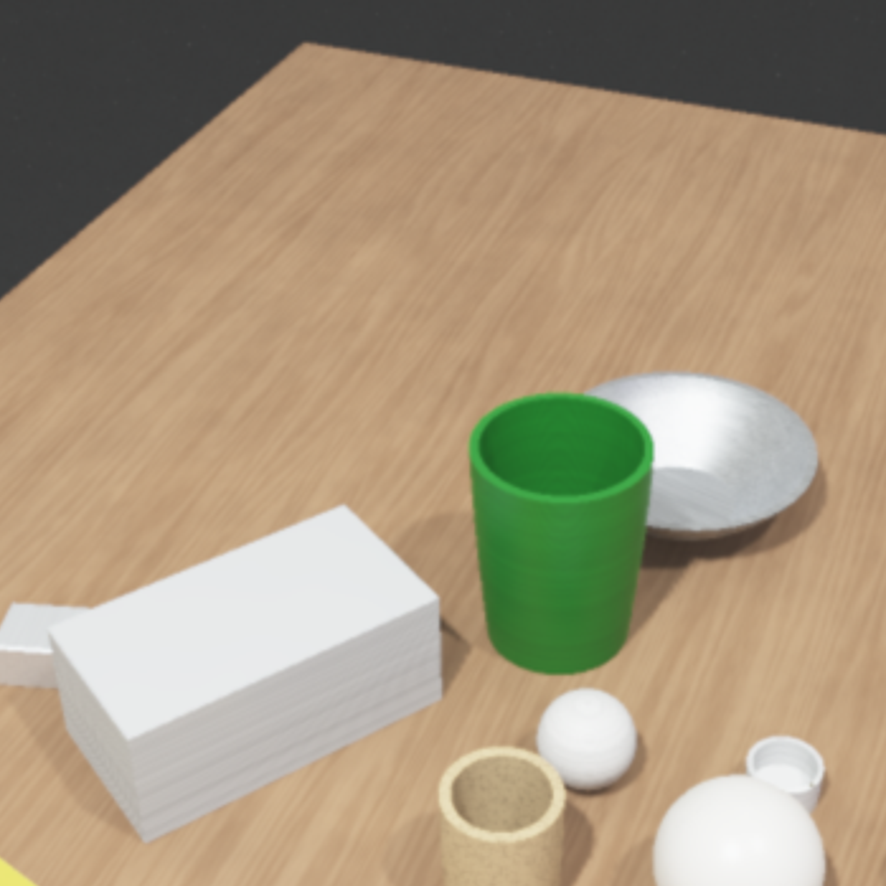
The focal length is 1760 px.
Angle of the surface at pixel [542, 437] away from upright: 3 deg
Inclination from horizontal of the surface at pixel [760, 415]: 51 deg
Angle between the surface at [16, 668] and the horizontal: 90 deg
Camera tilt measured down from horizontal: 36 deg
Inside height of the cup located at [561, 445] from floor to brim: 10 centimeters
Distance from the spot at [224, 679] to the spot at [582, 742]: 15 centimeters
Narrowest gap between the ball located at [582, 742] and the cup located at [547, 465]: 4 centimeters
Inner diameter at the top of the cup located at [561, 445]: 7 centimeters
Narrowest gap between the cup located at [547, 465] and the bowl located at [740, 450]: 1 centimeter
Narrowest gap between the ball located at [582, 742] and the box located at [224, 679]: 6 centimeters
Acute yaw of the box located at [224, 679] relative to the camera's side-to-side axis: 34 deg
